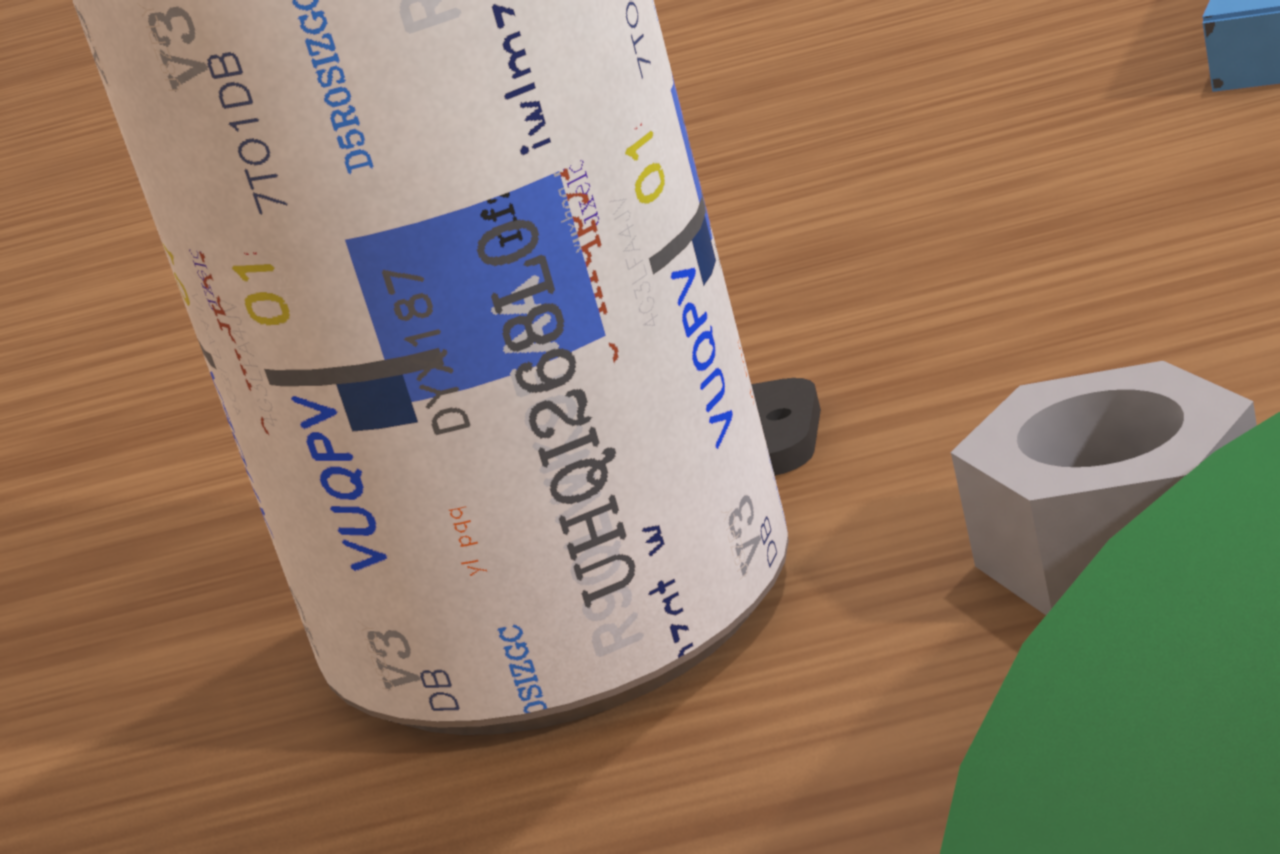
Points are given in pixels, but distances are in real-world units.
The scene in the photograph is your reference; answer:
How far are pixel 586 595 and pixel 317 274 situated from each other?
0.050 m

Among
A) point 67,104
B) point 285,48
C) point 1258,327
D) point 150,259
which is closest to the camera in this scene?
point 285,48

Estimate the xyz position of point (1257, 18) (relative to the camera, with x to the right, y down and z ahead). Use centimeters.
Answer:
(11.9, -7.9, 40.1)

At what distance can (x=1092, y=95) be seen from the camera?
42.8cm

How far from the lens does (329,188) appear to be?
22.7 centimetres

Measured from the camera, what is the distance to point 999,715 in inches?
7.88

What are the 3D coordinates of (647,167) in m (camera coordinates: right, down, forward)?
(0.001, -0.030, 0.242)

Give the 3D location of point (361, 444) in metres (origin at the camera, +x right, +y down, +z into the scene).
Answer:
(-0.032, 0.002, 0.241)

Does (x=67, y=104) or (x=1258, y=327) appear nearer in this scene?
(x=1258, y=327)

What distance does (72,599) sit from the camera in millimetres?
330

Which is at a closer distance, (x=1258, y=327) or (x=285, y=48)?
(x=285, y=48)

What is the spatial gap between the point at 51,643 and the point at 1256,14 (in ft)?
0.825

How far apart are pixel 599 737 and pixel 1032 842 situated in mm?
80

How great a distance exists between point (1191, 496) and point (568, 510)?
71 mm

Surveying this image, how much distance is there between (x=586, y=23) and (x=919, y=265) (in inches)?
5.79

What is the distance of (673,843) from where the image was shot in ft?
0.757

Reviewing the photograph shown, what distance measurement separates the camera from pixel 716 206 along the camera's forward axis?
1.392 ft

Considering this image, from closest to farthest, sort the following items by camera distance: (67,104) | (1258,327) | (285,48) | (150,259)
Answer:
1. (285,48)
2. (1258,327)
3. (150,259)
4. (67,104)

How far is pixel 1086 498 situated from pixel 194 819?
0.117 meters

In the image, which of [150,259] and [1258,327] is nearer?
[1258,327]

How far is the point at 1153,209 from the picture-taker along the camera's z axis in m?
0.363

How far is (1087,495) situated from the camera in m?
0.244

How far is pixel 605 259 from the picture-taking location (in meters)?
0.238
